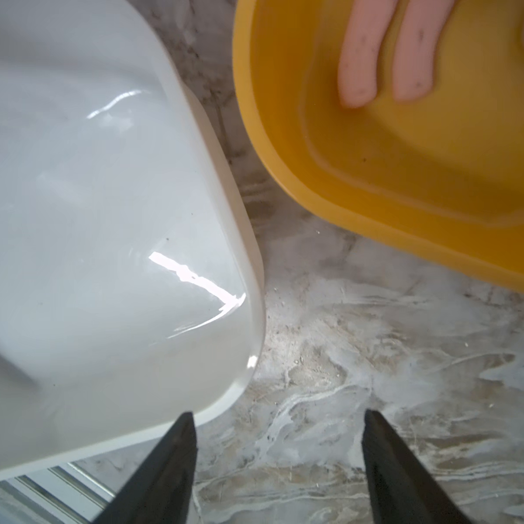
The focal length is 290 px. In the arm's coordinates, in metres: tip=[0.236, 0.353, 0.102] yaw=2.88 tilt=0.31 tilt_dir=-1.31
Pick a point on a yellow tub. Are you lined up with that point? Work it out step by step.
Yellow tub: at (458, 253)
Where the gripper would land: (305, 322)
Gap right in the picture ≈ 0.053 m
Gap up in the picture ≈ 0.052 m
Picture right, in the arm's axes = (cos(yaw), sin(yaw)) = (cos(2.88), sin(2.88)) = (-0.966, 0.259)
Picture up, in the arm's axes = (-sin(yaw), cos(yaw)) = (-0.259, -0.966)
Move = gap right × picture right + gap up × picture up = 0.053 × (-0.966, 0.259) + 0.052 × (-0.259, -0.966) = (-0.065, -0.037) m
New position = tip + move = (0.236, 0.353) + (-0.065, -0.037) = (0.171, 0.316) m
Length of the move = √((-0.065)² + (-0.037)²) = 0.075 m
Lined up (within 0.02 m)? 0.075 ≥ 0.02, so no
